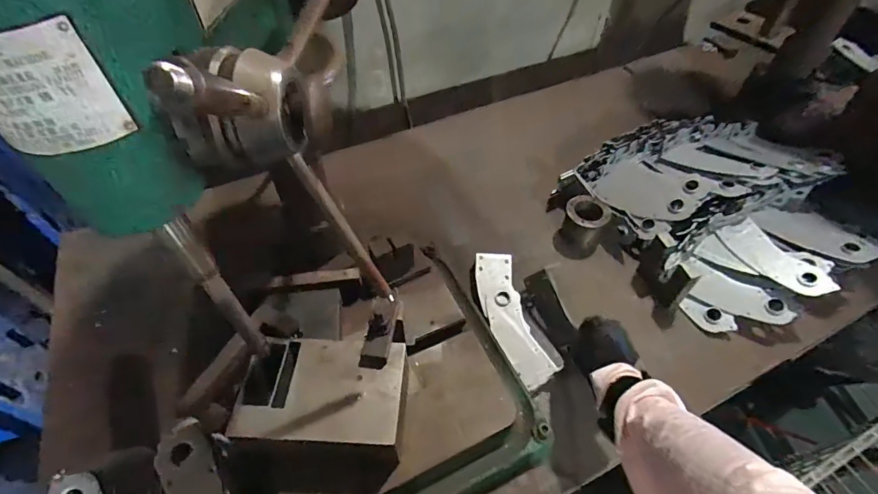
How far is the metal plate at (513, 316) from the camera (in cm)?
69.9
